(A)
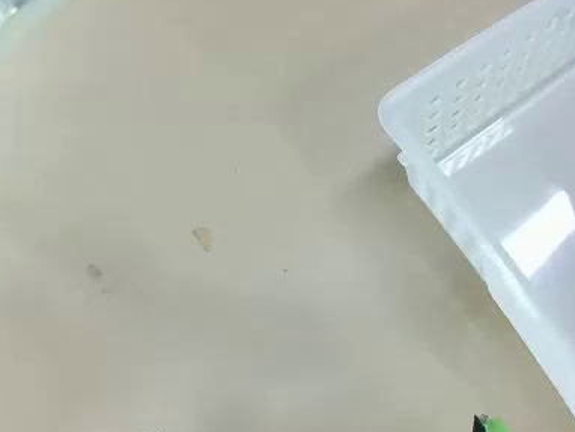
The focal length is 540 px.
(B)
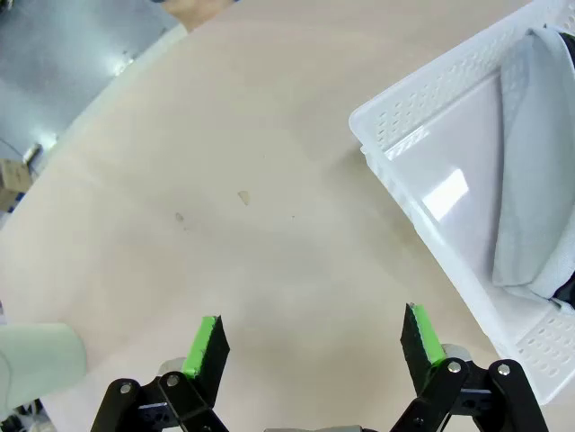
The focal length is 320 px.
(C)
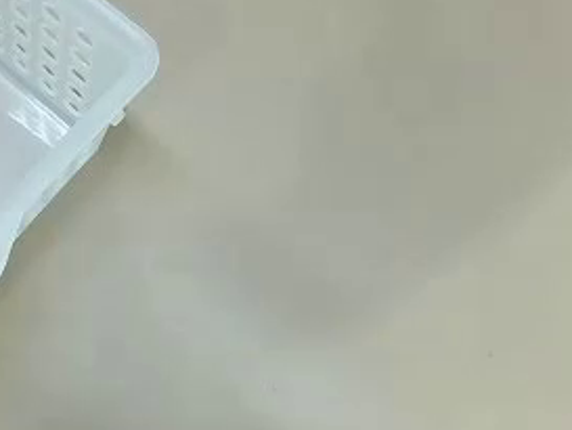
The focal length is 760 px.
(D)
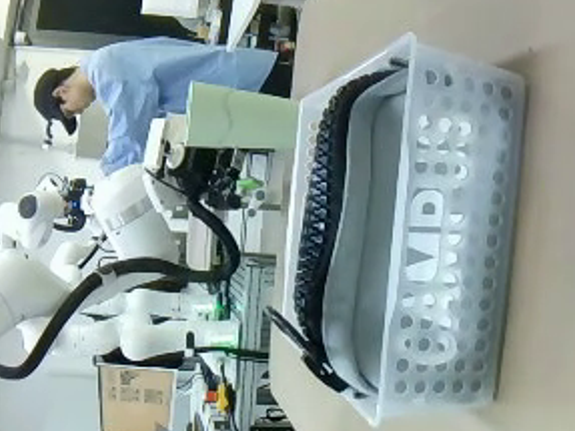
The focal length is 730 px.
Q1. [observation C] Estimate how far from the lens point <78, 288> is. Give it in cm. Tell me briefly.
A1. It's roughly 23.8 centimetres from the lens.

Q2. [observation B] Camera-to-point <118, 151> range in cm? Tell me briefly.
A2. Point <118, 151> sits about 29.1 centimetres away.

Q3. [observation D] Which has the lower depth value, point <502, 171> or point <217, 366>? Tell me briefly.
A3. That would be point <502, 171>.

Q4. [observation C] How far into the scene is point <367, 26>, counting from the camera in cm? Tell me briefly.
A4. Close to 28.8 centimetres.

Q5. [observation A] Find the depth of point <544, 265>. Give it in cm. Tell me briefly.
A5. I'd estimate 23.2 centimetres.

